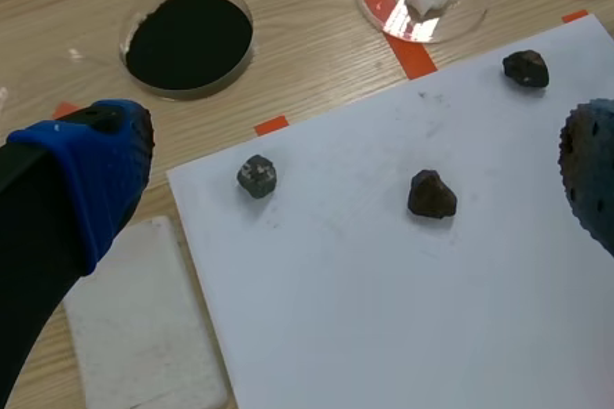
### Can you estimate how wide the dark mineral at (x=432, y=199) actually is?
2.4 cm

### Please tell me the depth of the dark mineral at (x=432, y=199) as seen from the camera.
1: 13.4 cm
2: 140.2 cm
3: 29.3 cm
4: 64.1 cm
3

